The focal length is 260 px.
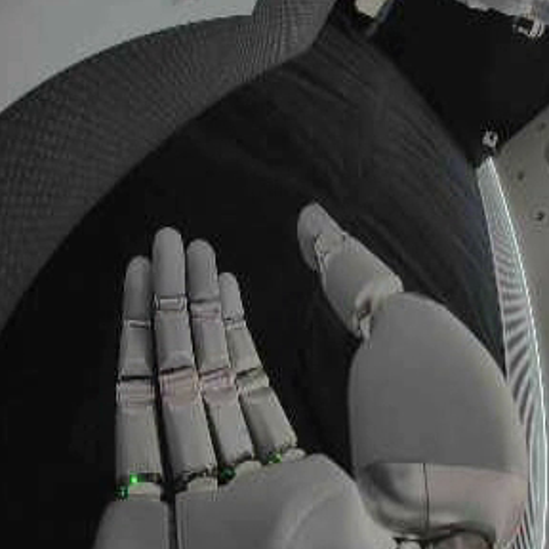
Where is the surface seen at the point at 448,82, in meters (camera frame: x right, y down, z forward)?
(1.585, -1.524, 1.863)

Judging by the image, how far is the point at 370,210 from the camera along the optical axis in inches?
40.95

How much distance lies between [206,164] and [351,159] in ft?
2.161

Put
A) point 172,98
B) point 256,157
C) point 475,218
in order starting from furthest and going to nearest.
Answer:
point 475,218 → point 256,157 → point 172,98

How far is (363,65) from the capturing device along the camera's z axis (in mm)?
1555

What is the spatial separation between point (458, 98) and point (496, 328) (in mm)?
1822

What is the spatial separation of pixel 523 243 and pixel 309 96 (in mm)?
1831

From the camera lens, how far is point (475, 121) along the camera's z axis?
196.2 centimetres

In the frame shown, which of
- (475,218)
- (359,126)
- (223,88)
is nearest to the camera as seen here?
(223,88)

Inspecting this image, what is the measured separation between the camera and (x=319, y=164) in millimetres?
988

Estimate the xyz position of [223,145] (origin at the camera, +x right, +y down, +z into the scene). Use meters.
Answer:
(-0.171, -0.343, 0.822)

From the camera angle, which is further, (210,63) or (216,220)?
(216,220)

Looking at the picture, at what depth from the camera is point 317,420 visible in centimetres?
65.2

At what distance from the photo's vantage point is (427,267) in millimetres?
1112

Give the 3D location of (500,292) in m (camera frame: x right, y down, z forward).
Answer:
(1.734, 0.065, 1.500)

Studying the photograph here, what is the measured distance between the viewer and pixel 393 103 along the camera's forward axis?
5.112 feet

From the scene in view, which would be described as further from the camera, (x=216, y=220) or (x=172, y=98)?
(x=216, y=220)

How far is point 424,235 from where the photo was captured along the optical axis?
3.907 feet

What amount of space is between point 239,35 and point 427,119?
219.5 centimetres

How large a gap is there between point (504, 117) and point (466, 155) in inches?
21.45

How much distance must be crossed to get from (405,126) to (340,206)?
3.393ft

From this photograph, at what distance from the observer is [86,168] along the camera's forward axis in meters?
0.210

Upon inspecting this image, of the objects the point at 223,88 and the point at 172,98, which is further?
the point at 223,88
